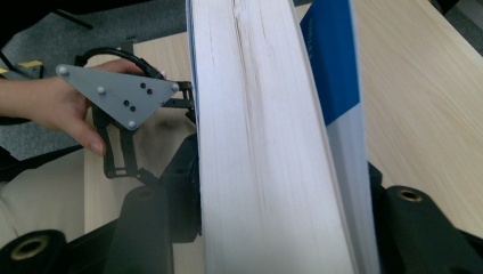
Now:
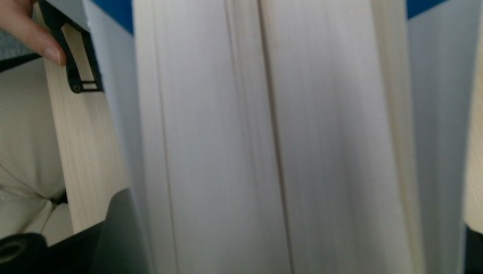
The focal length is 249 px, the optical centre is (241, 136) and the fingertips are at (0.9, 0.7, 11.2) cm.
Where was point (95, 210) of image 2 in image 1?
out of view
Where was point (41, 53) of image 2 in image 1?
[88, 146]
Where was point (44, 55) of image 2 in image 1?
[90, 148]
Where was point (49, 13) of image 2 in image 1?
[98, 115]
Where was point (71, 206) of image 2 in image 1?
out of view
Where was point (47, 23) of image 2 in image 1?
[95, 123]
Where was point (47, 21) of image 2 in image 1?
[95, 121]
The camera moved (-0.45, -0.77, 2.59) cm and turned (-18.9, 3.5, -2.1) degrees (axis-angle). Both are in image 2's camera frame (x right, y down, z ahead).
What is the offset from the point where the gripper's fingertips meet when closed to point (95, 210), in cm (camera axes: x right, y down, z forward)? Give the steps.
Match in image 1: out of view, so can't triangulate
Estimated depth ≈ 26.5 cm
Right of the camera ≈ -15.7 cm
Down from the camera ≈ 8.0 cm
From the fingertips = (right, down, depth) - fingertips = (-15.7, 8.0, 26.5) - (0.9, 0.7, 11.2) = (-16.6, 7.3, 15.3) cm
Would closing now pinch that exact spot? no
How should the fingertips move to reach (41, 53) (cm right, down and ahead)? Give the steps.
Match in image 1: (88, 146)
Lens distortion: small
Corrected for the turn = (88, 146) rotated by (18.9, -3.5, 2.1) degrees = (59, 54)
Parallax in x = 59 - 41 = 18 px
Pixels from centre = 59 - 241 = -182 px
Depth = (focal length · move right - pixels from centre · move ahead) / parallax = (249 · (-0.45) - (-182) · 2.59) / 18 = (-112.05 - (-471.38)) / 18 = 359.33 / 18 = 20.0 cm
Right of the camera ≈ -16.3 cm
Down from the camera ≈ -6.8 cm
From the fingertips = (right, down, depth) - fingertips = (-16.3, -6.8, 20.0) - (0.9, 0.7, 11.2) = (-17.2, -7.5, 8.8) cm
Would closing now pinch that exact spot? no
